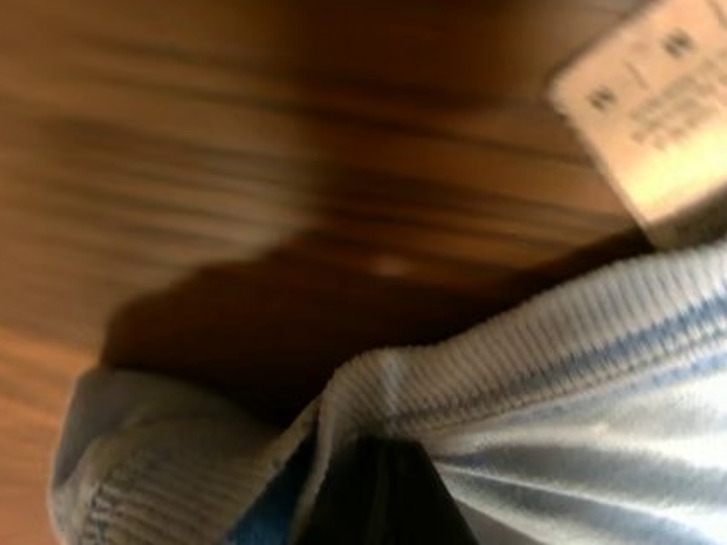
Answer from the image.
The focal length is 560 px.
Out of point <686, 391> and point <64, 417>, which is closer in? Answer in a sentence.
Point <686, 391> is the nearer one.
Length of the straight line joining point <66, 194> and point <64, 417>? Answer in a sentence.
It comes to 4.7 cm.
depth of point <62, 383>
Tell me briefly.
About 10.0 cm.
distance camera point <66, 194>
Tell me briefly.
7.8 cm from the camera.
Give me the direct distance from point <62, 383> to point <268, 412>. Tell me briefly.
Best guess: 3.7 cm.
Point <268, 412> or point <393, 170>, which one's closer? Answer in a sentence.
Point <393, 170> is nearer the lens.
